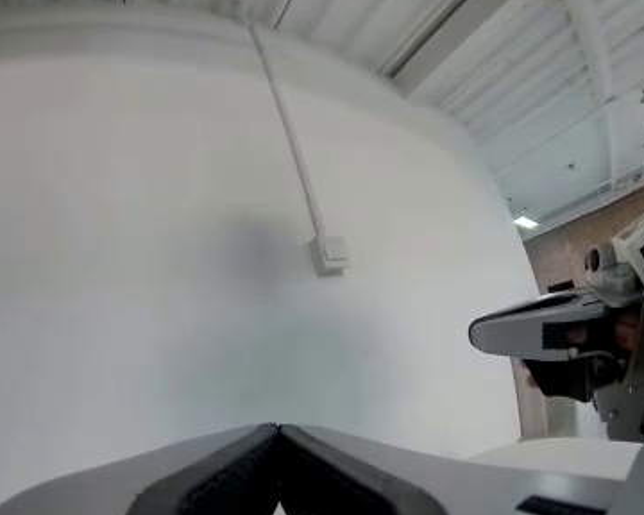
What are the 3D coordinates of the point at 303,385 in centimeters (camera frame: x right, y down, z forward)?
(-3.4, 26.5, 52.0)

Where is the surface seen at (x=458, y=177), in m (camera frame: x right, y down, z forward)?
(0.788, -0.465, 1.503)

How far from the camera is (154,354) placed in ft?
1.258

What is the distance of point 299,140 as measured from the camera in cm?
81.4

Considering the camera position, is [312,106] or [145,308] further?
[312,106]

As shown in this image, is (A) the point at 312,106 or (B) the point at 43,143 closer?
(B) the point at 43,143

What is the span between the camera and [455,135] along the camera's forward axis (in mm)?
1860

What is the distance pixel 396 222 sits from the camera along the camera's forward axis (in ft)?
3.052

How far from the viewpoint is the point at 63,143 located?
1.351ft

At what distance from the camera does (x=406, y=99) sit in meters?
1.541

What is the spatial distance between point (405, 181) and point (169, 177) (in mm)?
878

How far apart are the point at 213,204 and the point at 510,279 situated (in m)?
1.646

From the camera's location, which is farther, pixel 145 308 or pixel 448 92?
pixel 448 92

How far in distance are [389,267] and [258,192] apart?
1.432 feet

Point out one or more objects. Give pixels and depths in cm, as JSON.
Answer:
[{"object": "switch box", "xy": [328, 258], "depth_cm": 62.9}]

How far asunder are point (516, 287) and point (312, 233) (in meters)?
1.468

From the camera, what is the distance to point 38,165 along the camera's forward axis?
14.45 inches

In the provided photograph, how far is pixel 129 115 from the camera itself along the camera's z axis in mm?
528
